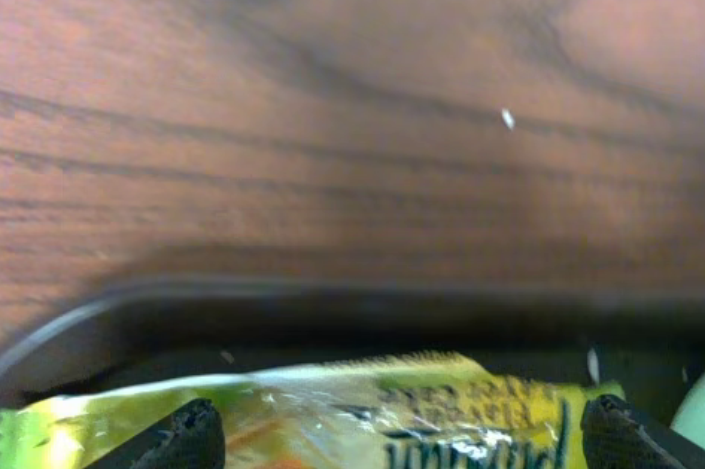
how far to strafe and how far to raise or lower to aim at the green-and-yellow printed wrapper
Give it in centimeters. Answer in a sentence.
The lateral and vertical move bringing the gripper in line with the green-and-yellow printed wrapper is 0.2 cm right and 1.0 cm down.
Robot, is the small white scrap at pixel (593, 356) under 3 cm from your finger tips? (Y/N)
N
